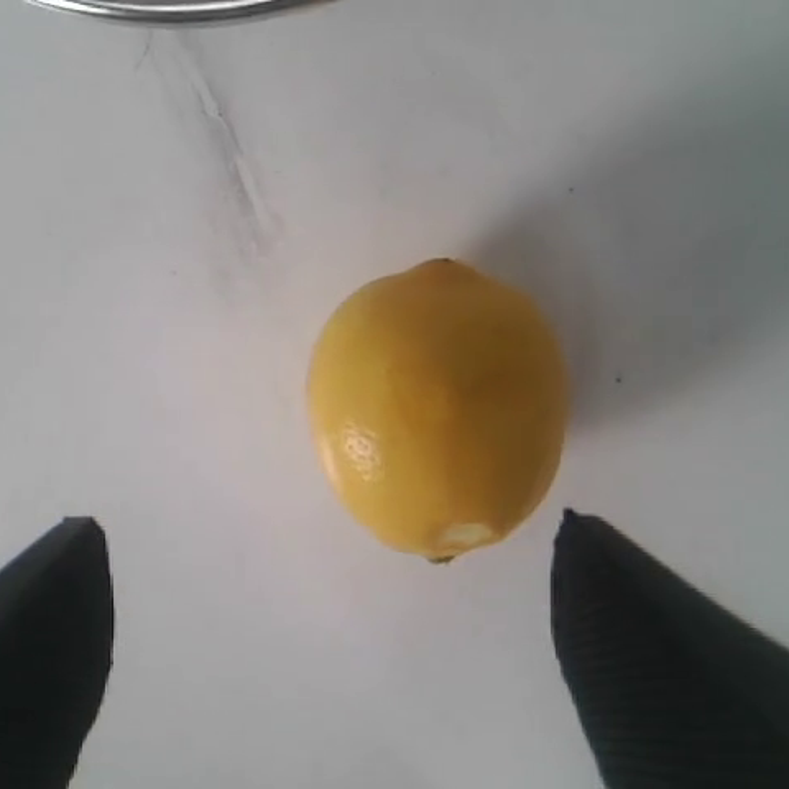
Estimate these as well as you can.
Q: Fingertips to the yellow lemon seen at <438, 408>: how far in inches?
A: 1.8 inches, roughly.
